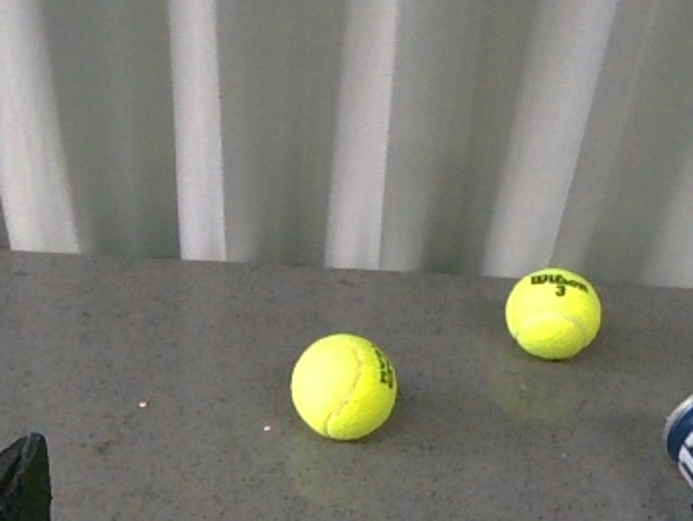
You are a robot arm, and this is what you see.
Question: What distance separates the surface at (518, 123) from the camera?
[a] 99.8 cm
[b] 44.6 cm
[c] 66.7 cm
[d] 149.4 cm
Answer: [c]

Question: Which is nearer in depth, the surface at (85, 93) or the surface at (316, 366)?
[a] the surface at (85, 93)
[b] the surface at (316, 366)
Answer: [b]

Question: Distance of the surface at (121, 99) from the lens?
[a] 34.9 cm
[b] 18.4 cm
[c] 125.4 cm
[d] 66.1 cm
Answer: [d]

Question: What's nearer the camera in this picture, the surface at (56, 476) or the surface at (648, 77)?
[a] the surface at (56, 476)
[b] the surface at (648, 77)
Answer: [a]

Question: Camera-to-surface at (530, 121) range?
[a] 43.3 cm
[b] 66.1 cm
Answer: [b]

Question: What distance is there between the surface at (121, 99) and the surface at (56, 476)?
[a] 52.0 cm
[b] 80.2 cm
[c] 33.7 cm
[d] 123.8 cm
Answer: [c]

